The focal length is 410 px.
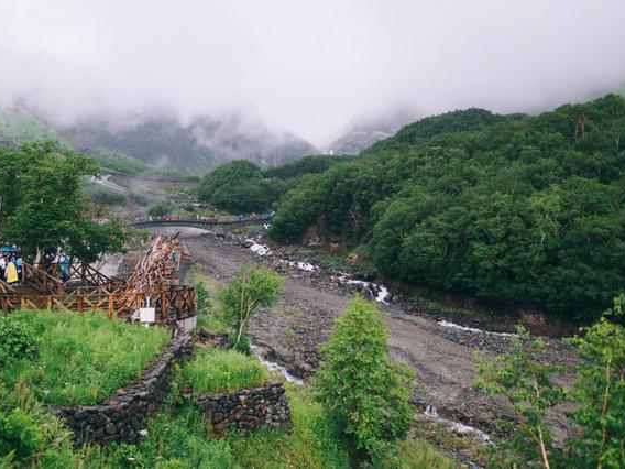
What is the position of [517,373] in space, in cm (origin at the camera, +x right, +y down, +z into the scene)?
(562, 382, 1137)

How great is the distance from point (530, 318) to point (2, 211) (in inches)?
1881

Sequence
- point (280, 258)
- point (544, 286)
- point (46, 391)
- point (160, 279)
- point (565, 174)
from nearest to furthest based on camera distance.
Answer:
point (46, 391)
point (160, 279)
point (544, 286)
point (565, 174)
point (280, 258)

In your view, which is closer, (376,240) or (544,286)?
(544,286)

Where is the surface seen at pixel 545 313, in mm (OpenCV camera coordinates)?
(24400, 8269, 43577)

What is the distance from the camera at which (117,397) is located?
412 inches

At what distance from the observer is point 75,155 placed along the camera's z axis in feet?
87.3

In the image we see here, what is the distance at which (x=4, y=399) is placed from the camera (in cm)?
871

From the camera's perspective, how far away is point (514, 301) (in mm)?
45301

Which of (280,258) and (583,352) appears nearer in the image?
(583,352)

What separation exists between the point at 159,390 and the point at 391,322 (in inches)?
1260

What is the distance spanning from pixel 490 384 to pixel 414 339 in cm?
2523

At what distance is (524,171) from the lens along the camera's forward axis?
58.6 metres

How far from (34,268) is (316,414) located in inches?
608

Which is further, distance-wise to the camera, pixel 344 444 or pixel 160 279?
pixel 160 279

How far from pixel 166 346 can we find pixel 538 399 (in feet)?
38.6

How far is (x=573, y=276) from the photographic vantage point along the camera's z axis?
40.6 meters

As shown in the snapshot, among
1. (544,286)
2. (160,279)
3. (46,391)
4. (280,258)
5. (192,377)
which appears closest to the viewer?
(46,391)

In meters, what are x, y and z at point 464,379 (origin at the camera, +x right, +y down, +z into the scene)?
(10.36, 9.85, 28.12)

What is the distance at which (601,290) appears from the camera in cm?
4026

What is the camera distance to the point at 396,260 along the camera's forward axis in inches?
2242

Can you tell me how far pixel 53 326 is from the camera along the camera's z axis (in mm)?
13671

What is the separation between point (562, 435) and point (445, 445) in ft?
23.4
